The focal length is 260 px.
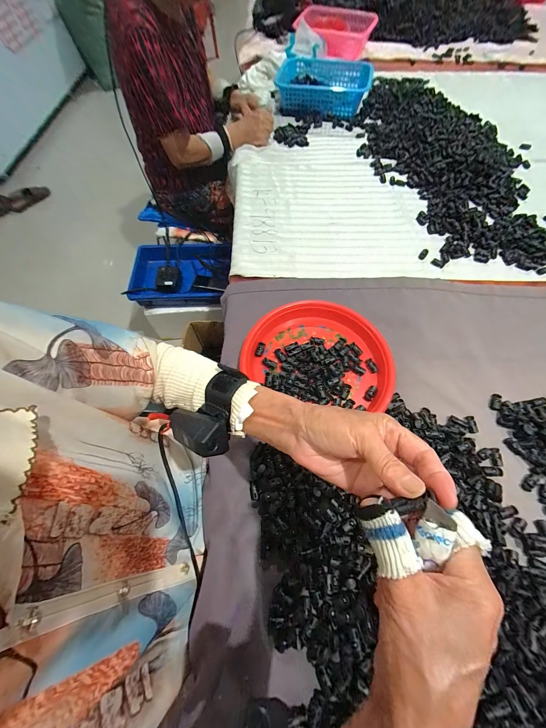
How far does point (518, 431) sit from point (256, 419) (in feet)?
1.44

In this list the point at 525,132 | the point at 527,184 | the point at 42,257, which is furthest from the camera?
the point at 42,257

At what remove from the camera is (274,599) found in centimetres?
33.1

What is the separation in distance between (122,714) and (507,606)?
1.358 feet

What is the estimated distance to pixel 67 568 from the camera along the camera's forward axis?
0.19 m

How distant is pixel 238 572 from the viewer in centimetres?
32.1

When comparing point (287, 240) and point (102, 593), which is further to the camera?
point (287, 240)

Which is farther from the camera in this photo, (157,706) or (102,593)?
(157,706)

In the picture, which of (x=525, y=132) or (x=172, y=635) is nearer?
(x=172, y=635)

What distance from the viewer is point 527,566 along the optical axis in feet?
1.14

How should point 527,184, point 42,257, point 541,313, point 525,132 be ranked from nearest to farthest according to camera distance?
point 541,313, point 527,184, point 525,132, point 42,257

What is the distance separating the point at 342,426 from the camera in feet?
0.66

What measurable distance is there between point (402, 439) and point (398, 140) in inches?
36.19

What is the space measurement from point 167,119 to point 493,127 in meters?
0.98

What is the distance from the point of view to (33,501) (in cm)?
18.0

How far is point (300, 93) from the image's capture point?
852 mm

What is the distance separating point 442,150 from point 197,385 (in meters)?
0.92

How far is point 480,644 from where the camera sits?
0.14m

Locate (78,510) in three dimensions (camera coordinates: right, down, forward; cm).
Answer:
(-15.5, 11.7, 21.0)

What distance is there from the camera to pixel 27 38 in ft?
4.94

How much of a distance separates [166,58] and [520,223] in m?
0.93

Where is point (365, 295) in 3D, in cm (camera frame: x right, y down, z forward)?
(19.0, -14.0, 53.9)

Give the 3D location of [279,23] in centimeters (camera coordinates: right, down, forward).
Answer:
(3.2, -164.2, 127.0)
